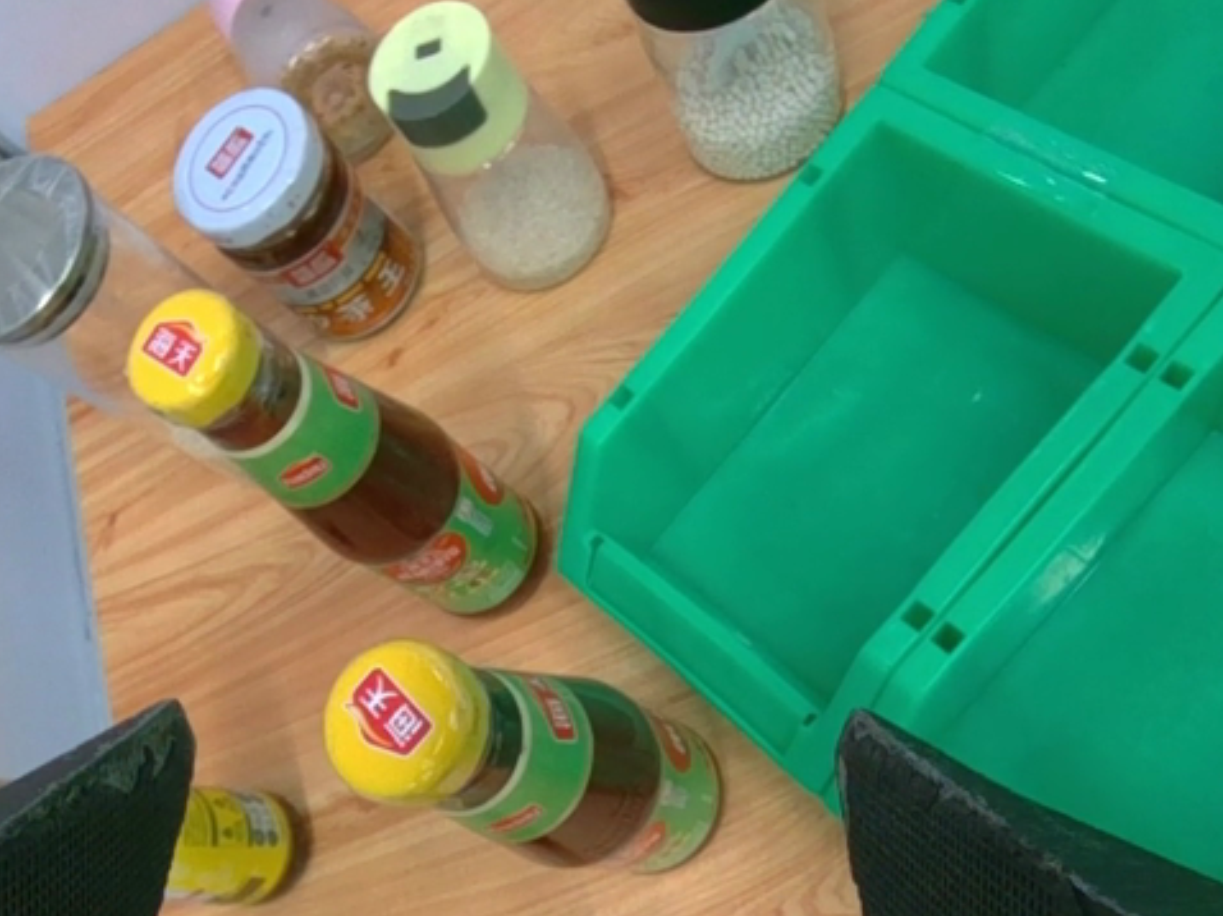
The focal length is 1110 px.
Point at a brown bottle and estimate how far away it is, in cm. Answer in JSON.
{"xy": [339, 451], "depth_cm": 30.5}
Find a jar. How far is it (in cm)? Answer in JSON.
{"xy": [505, 159], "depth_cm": 39.8}
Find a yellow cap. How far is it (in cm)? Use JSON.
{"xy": [408, 702], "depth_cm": 21.8}
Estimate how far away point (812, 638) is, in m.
0.38
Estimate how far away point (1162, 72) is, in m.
0.38
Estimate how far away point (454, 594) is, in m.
0.39
